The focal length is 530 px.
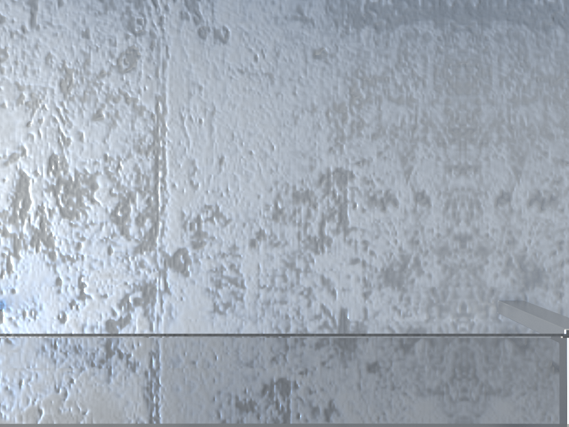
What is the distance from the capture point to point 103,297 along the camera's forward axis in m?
0.64

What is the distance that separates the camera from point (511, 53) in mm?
635

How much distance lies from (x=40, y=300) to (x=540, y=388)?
0.54m

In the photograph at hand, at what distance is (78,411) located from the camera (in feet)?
1.47

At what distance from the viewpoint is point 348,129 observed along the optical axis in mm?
636

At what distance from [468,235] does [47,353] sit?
0.47 metres

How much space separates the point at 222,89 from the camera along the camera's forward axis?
0.64 m

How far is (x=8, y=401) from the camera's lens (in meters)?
0.45

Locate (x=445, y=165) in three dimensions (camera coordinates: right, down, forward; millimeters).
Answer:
(193, -57, 636)

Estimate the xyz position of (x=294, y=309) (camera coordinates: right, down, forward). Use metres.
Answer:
(0.01, 0.11, 0.64)

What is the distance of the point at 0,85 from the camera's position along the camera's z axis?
2.09 feet

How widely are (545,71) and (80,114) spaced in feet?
1.84

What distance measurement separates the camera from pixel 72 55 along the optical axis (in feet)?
2.09

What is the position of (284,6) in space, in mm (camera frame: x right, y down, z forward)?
(0, -248, 635)

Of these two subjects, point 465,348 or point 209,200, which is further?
point 209,200

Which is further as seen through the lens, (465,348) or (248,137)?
(248,137)

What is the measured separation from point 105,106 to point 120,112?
0.02 meters

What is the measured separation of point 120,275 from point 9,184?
172 mm

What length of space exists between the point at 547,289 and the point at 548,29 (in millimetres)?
312

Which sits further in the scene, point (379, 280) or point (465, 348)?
point (379, 280)

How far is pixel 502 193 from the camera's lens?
0.64 meters
